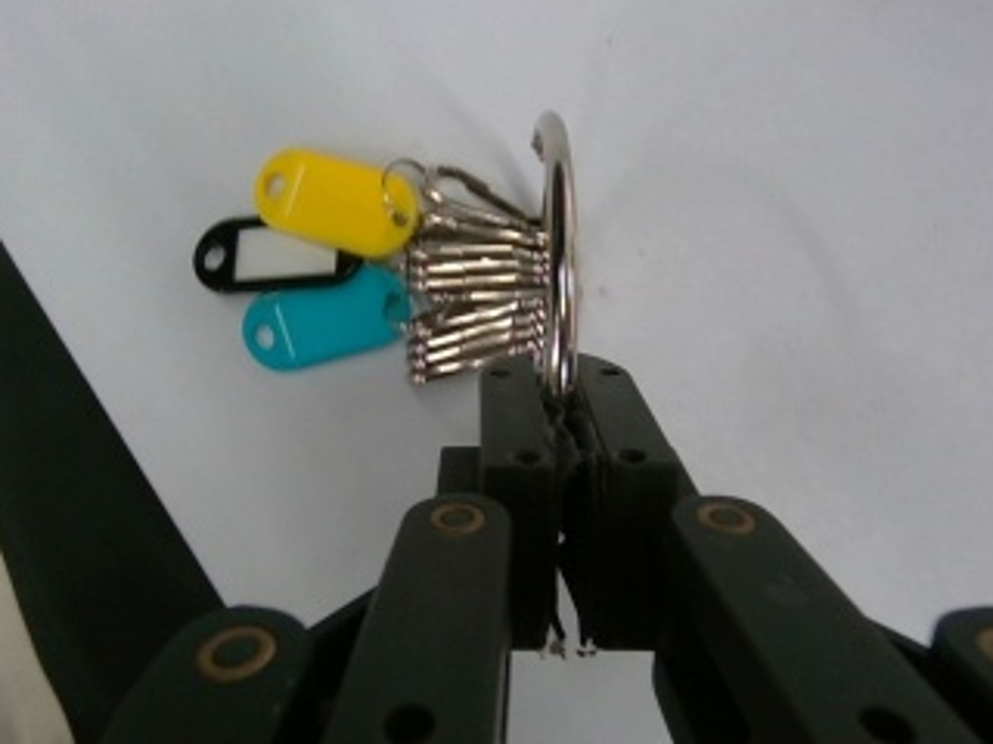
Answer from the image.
Query: Camera-to-yellow tag @ (x=321, y=203) range? (Unit: inches) Just the number.
Result: 6.7
Query: How wide is the teal tag @ (x=308, y=327) where the fingers would close on it? (Unit: inches) Just the number.
Result: 0.7
Query: the yellow tag @ (x=321, y=203), width
(Unit: inches) Just the number.
Result: 0.8
Query: What's the camera depth reading for the teal tag @ (x=308, y=327)? (Unit: inches) Just the number.
Result: 7.1
